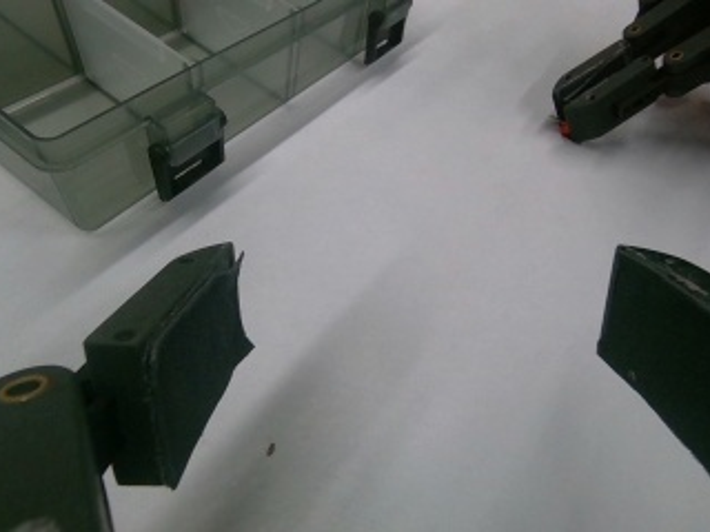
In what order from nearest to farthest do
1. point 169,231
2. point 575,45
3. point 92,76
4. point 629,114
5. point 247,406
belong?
point 247,406 → point 169,231 → point 92,76 → point 629,114 → point 575,45

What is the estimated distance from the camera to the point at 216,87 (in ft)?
0.51

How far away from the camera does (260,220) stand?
17.1cm

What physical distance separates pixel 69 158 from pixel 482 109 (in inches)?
6.95

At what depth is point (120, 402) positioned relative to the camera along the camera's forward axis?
0.07 m

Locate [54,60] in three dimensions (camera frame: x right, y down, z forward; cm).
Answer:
(-11.7, -8.0, 19.1)

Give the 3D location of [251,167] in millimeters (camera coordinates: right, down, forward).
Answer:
(-39, -37, 184)

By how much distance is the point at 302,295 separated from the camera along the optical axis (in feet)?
0.52

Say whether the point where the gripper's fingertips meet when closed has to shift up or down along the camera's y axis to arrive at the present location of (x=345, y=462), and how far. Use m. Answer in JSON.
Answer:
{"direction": "down", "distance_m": 0.052}

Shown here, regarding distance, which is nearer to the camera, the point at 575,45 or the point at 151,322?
the point at 151,322

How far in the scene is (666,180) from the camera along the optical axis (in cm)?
22.8

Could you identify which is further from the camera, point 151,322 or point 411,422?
point 411,422

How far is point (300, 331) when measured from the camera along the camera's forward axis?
5.96 inches

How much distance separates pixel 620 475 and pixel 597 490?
0.034ft

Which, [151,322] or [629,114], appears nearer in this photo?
[151,322]

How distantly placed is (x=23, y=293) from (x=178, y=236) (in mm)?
46

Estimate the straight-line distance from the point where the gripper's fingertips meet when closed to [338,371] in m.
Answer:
0.05

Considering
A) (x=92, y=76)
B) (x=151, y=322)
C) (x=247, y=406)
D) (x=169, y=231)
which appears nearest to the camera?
(x=151, y=322)

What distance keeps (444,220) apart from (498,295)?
36 millimetres

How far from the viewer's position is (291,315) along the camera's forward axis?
0.15 m

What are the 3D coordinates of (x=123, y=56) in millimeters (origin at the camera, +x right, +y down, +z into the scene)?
(-78, -71, 165)

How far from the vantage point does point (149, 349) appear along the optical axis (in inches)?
2.55

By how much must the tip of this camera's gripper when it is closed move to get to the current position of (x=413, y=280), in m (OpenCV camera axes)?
(0.007, 0.003, 0.058)

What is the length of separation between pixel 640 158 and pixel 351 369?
187 millimetres

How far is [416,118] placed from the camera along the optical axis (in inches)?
8.54

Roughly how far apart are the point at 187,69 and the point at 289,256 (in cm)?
6.5

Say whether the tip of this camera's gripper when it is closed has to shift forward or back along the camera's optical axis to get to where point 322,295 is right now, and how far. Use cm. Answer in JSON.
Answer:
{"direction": "forward", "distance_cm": 4.8}
